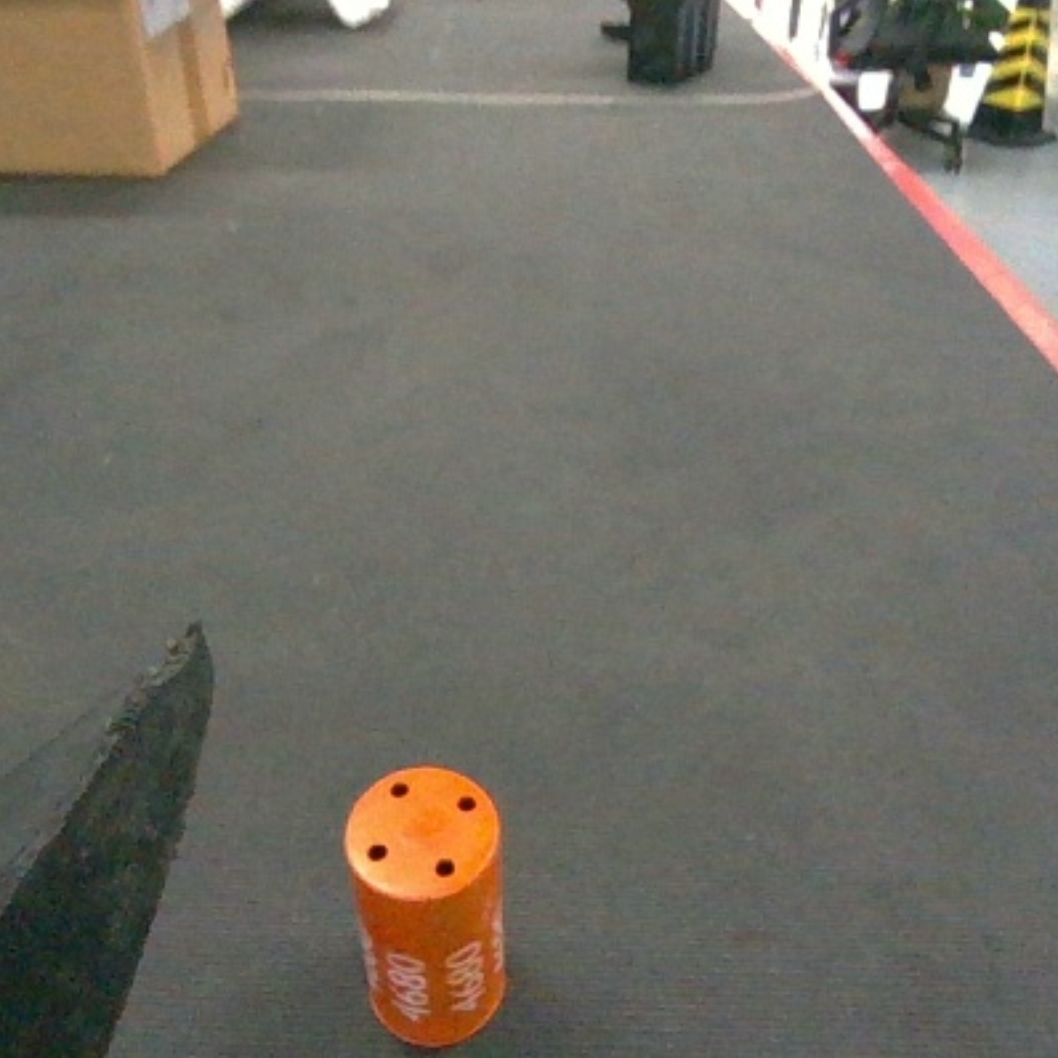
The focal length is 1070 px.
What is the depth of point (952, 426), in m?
0.677
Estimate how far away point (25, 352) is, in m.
0.770
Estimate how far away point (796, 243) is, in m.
0.958
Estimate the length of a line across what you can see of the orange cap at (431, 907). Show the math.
Actual size ≈ 4.4 cm
Edge pixels: (358, 909), (504, 906)
Apparent size = sqrt((504 - 358)^2 + (909 - 906)^2) = 146 px
